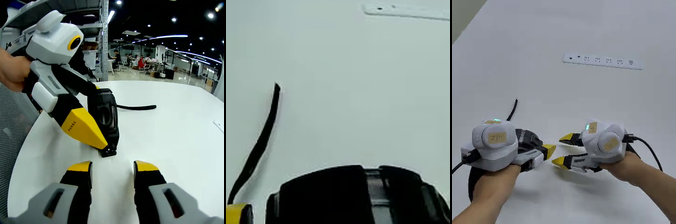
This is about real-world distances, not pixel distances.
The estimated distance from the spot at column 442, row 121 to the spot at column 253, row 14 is 36.1 centimeters.
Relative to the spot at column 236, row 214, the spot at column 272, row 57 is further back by 20.5 centimeters.
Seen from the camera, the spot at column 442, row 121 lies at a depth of 22.3 centimeters.
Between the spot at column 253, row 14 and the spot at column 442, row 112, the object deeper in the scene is the spot at column 253, row 14.
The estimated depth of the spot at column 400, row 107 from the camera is 23.8 centimeters.
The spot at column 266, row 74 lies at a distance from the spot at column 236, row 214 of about 20.3 centimeters.
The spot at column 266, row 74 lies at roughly 27.6 centimeters from the camera.
